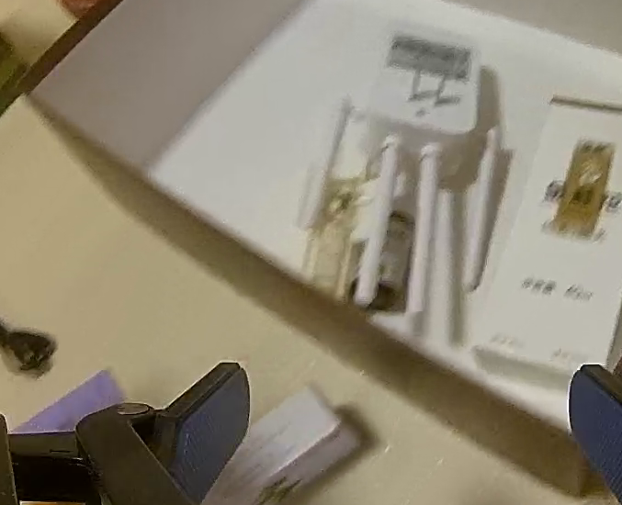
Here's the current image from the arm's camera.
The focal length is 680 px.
Operator: Depth reading at the white antenna router? If something is missing from the image, reply null.
Robot: 333 millimetres or so.
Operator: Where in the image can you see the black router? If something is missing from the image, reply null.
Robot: null
